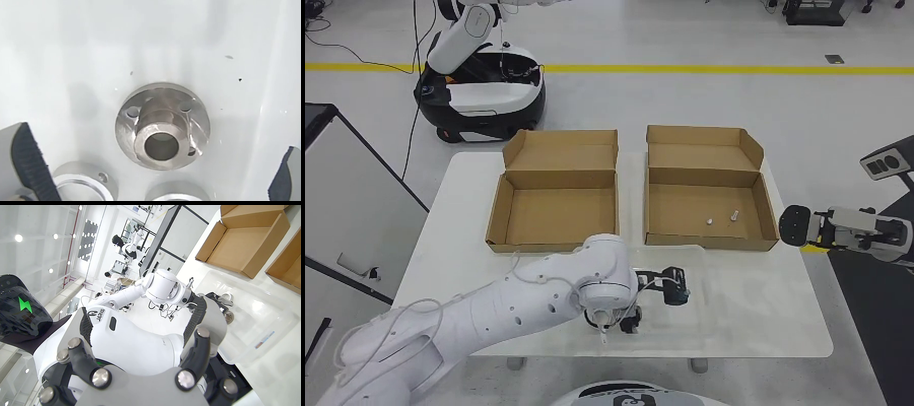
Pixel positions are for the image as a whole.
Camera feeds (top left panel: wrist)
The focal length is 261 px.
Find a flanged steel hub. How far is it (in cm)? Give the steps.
Pixel: (162, 134)
Edges: (121, 106), (204, 147)
Apparent span = √((204 - 121)² + (147 - 106)²) = 93 px
Real span ≈ 5.2 cm
Depth = focal length × real span / apparent span = 261 × 5.2 / 93 = 14.6 cm
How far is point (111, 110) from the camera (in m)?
0.158
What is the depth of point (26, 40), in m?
0.140
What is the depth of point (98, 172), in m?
0.175
